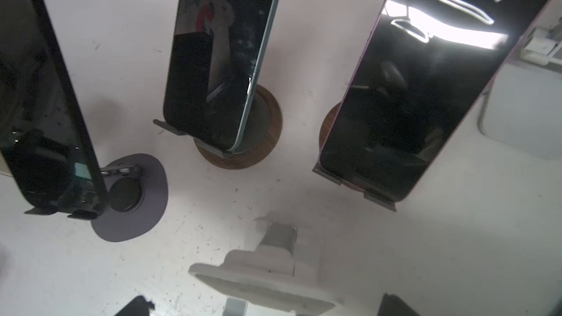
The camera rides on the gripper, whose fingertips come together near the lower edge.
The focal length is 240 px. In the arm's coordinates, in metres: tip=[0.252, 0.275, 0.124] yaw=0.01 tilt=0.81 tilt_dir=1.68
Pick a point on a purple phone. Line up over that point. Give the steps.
Purple phone: pixel (423, 92)
Going straight down, the gripper lands at: (279, 283)
Error right in the picture ≈ 0.095 m
Error up in the picture ≈ 0.107 m
Picture right, in the arm's axes = (cos(yaw), sin(yaw)) = (cos(0.01), sin(0.01)) = (1.000, 0.010)
Picture up, in the arm's axes = (-sin(yaw), cos(yaw)) = (-0.010, 1.000)
Move = error right × picture right + error up × picture up = 0.095 × (1.000, 0.010) + 0.107 × (-0.010, 1.000) = (0.094, 0.108) m
Goal = tip + move = (0.252, 0.275) + (0.094, 0.108) = (0.346, 0.383) m
Distance to move = √(0.094² + 0.108²) = 0.143 m
Lined up before moving (within 0.02 m)? 0.143 ≥ 0.02, so no
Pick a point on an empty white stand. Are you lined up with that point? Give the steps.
Empty white stand: pixel (270, 285)
Going straight down, the gripper lands at: (279, 283)
Error right in the picture ≈ 0.002 m
Error up in the picture ≈ 0.008 m
Picture right, in the arm's axes = (cos(yaw), sin(yaw)) = (cos(0.01), sin(0.01)) = (1.000, 0.010)
Picture up, in the arm's axes = (-sin(yaw), cos(yaw)) = (-0.010, 1.000)
Move = error right × picture right + error up × picture up = 0.002 × (1.000, 0.010) + 0.008 × (-0.010, 1.000) = (0.002, 0.008) m
Goal = tip + move = (0.252, 0.275) + (0.002, 0.008) = (0.254, 0.283) m
Distance to move = √(0.002² + 0.008²) = 0.008 m
Lined up (within 0.02 m)? 0.008 < 0.02, so yes
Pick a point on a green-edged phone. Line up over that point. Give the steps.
Green-edged phone: pixel (215, 57)
Going straight down, the gripper lands at: (279, 283)
Error right in the picture ≈ -0.037 m
Error up in the picture ≈ 0.142 m
Picture right, in the arm's axes = (cos(yaw), sin(yaw)) = (cos(0.01), sin(0.01)) = (1.000, 0.010)
Picture up, in the arm's axes = (-sin(yaw), cos(yaw)) = (-0.010, 1.000)
Move = error right × picture right + error up × picture up = -0.037 × (1.000, 0.010) + 0.142 × (-0.010, 1.000) = (-0.038, 0.142) m
Goal = tip + move = (0.252, 0.275) + (-0.038, 0.142) = (0.214, 0.417) m
Distance to move = √((-0.038)² + 0.142²) = 0.147 m
Lined up before moving (within 0.02 m)? 0.147 ≥ 0.02, so no
